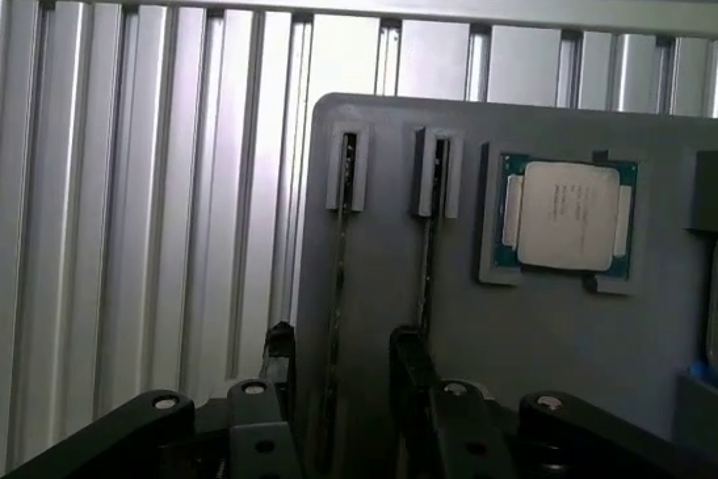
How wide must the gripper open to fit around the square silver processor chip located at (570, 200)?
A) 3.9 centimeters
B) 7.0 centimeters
A)
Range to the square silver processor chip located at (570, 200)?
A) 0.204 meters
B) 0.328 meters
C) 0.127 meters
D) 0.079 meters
A)
